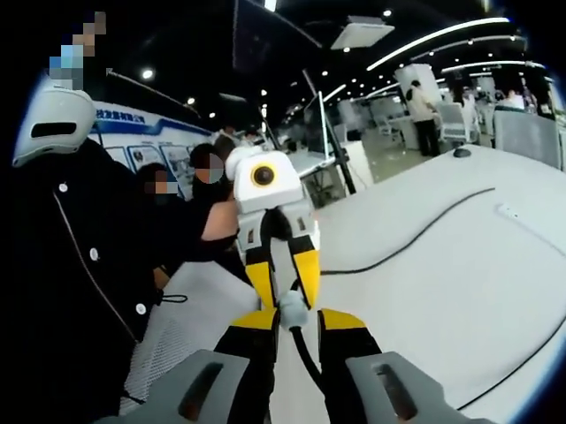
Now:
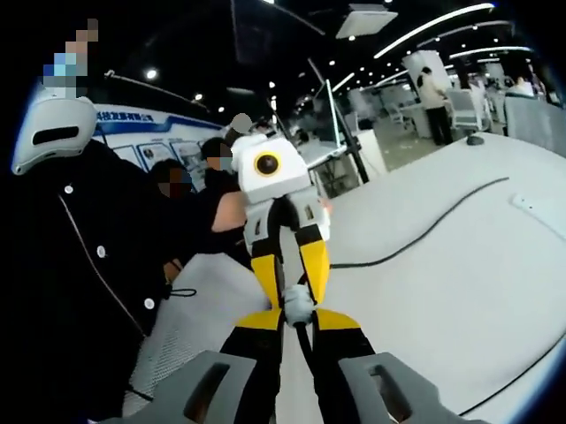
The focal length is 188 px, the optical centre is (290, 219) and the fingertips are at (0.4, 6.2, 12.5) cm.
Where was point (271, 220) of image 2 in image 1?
[264, 230]
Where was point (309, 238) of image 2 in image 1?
[302, 247]
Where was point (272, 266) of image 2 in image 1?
[267, 272]
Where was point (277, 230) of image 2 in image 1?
[268, 239]
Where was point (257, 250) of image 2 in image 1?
[251, 258]
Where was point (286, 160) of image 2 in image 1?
[282, 172]
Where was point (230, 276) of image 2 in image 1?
[220, 283]
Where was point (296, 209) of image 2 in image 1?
[288, 220]
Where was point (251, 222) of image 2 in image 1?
[244, 231]
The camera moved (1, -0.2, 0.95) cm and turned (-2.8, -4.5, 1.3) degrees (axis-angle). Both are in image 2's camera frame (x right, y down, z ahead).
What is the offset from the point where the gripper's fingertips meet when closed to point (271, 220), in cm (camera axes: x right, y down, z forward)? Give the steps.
Same point in image 1: (264, 230)
Lens distortion: small
Without the rotation = (264, 230) rotated by (2.8, 4.5, -1.3) degrees = (279, 221)
Shift in x = 279 − 271 = 8 px, too small to triangulate
Estimated depth ≈ 18.9 cm
Right of the camera = (x − centre x) × depth ÷ focal length = (271 − 290) × 18.9 ÷ 188 = -1.9 cm
Down from the camera = (y − centre y) × depth ÷ focal length = (220 − 219) × 18.9 ÷ 188 = 0.1 cm
From the fingertips = (right, down, depth) − fingertips = (-1.9, 0.1, 18.9) − (0.4, 6.2, 12.5) = (-2.3, -6.1, 6.4) cm
Would closing now pinch that exact spot? no
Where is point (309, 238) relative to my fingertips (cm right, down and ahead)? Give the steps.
Same point in image 1: (302, 247)
Lens distortion: small
Without the rotation = (302, 247) rotated by (2.8, 4.5, -1.3) degrees = (317, 237)
Shift in x = 317 − 309 = 8 px, too small to triangulate
Estimated depth ≈ 15.6 cm
Right of the camera = (x − centre x) × depth ÷ focal length = (309 − 290) × 15.6 ÷ 188 = 1.6 cm
Down from the camera = (y − centre y) × depth ÷ focal length = (238 − 219) × 15.6 ÷ 188 = 1.6 cm
From the fingertips = (right, down, depth) − fingertips = (1.6, 1.6, 15.6) − (0.4, 6.2, 12.5) = (1.2, -4.6, 3.1) cm
Would closing now pinch that exact spot? no
